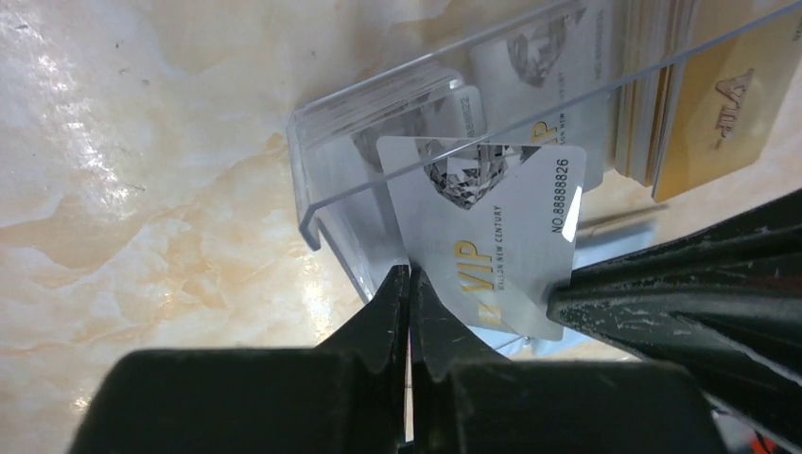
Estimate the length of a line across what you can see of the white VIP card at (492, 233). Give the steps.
Actual span ~ 5.4 cm
Edge pixels: (398, 222), (574, 244)
Span in pixels = sqrt((574 - 398)**2 + (244 - 222)**2) = 177 px
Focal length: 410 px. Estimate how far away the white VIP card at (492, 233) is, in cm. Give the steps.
Distance = focal length * actual span / span in pixels = 410 * 5.4 / 177 = 12.5 cm
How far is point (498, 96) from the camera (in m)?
0.154
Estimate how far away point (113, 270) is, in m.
0.157
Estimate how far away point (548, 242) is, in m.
0.119
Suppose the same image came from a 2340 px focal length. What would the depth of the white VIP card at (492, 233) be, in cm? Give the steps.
Distance = focal length * actual span / span in pixels = 2340 * 5.4 / 177 = 71.4 cm
